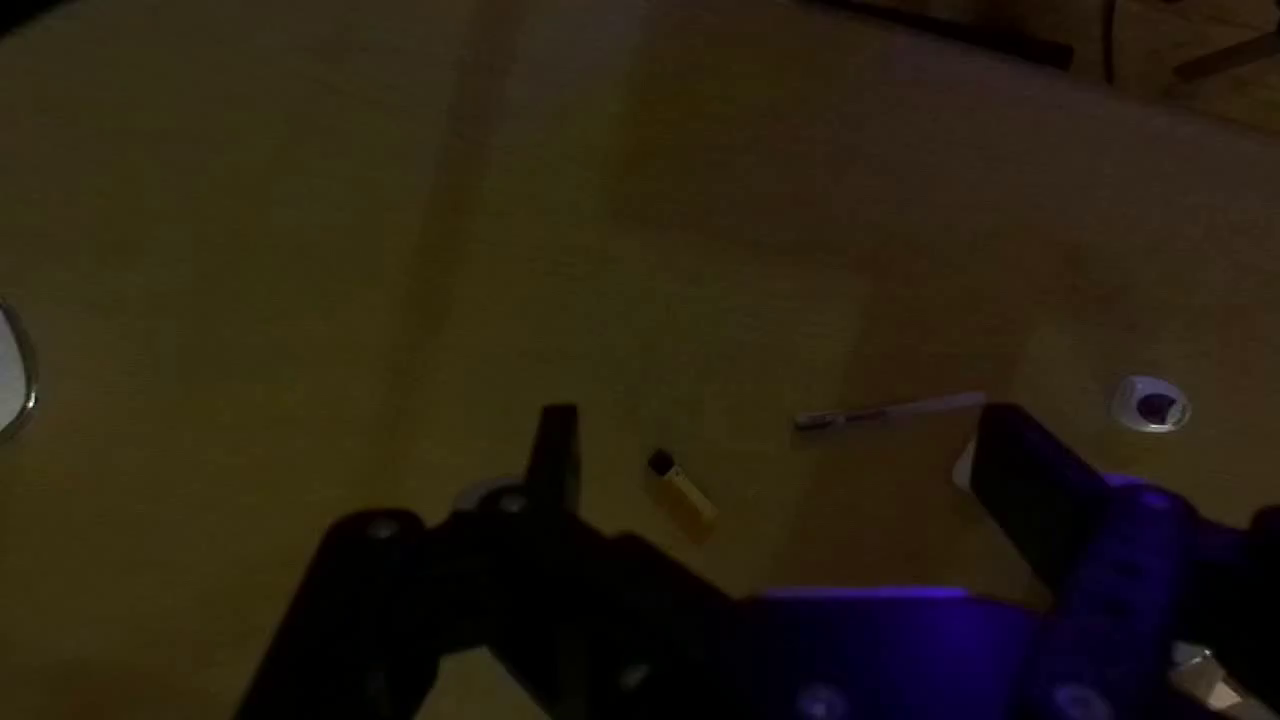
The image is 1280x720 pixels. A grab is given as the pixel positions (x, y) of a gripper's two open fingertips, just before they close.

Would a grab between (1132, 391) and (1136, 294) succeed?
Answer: No

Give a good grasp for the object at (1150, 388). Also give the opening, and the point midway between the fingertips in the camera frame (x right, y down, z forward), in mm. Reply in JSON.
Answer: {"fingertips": [[1121, 439], [1165, 367]], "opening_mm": 60, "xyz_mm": [366, 30, 538]}

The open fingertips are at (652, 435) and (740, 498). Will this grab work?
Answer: No

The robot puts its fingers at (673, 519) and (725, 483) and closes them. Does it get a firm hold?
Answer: Yes

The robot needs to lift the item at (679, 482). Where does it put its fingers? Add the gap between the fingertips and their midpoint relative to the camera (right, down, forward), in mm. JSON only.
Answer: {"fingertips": [[664, 496], [701, 468]], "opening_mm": 37, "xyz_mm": [30, 93, 567]}

